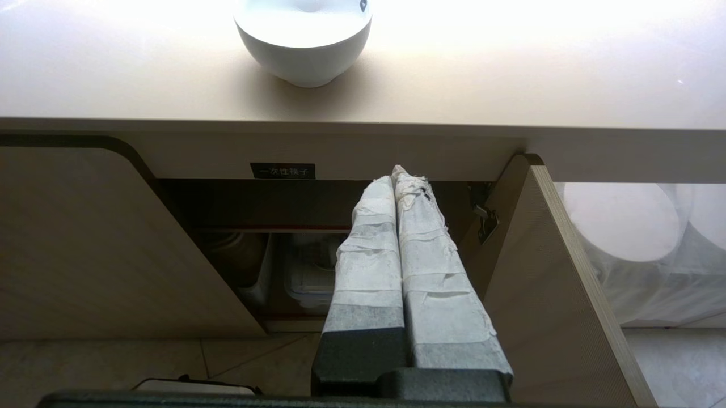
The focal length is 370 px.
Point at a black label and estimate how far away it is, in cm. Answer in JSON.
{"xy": [282, 171], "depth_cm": 40.9}
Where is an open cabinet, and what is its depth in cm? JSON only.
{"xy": [85, 238], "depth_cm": 51.5}
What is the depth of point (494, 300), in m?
0.48
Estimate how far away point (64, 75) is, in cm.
33.3
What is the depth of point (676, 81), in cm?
37.8
